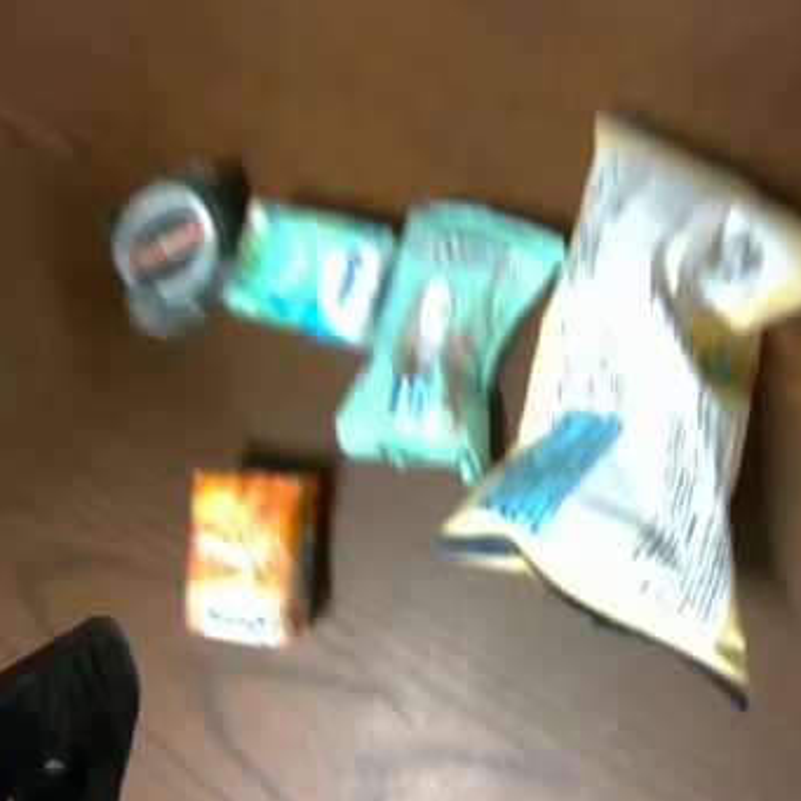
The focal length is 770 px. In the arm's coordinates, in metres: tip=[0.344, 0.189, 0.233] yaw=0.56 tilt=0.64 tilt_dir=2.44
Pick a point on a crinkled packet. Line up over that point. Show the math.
Crinkled packet: at (595, 513)
Where the gripper would land: (609, 569)
Gap right in the picture ≈ -0.005 m
Gap up in the picture ≈ 0.018 m
Picture right, in the arm's axes = (cos(yaw), sin(yaw)) = (cos(0.56), sin(0.56)) = (0.847, 0.531)
Picture up, in the arm's axes = (-sin(yaw), cos(yaw)) = (-0.531, 0.847)
Move = gap right × picture right + gap up × picture up = -0.005 × (0.847, 0.531) + 0.018 × (-0.531, 0.847) = (-0.014, 0.013) m
Goal = tip + move = (0.344, 0.189) + (-0.014, 0.013) = (0.330, 0.202) m
Length of the move = √((-0.014)² + 0.013²) = 0.019 m
Lined up before the move (within 0.02 m)? 0.019 < 0.02, so yes
